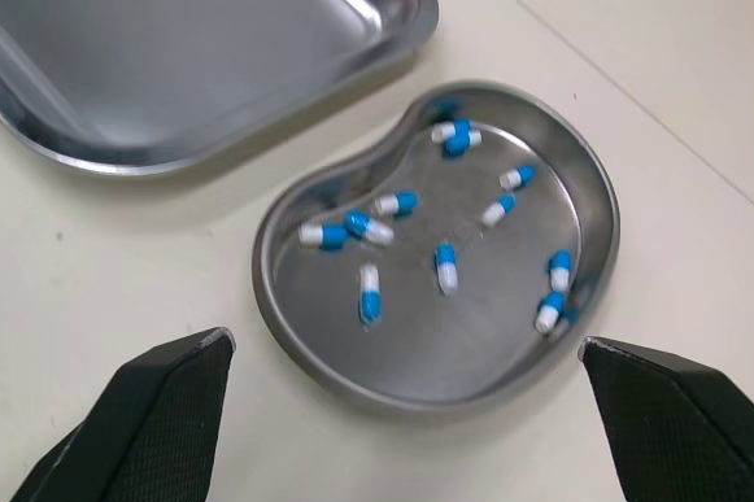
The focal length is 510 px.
In reality, the tray located at (462, 350) is 0.11 metres wide.
